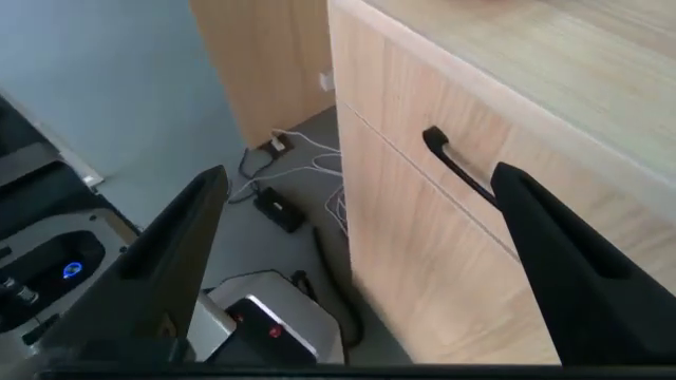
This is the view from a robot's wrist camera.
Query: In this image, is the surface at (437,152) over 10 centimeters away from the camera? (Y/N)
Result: Y
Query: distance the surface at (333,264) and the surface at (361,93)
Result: 84.4 centimeters
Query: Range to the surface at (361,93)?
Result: 39.4 centimeters
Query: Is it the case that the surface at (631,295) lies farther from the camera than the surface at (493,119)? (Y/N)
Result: N
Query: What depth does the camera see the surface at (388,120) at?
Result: 38.2 centimeters
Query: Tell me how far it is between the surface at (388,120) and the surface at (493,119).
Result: 13.8 centimeters
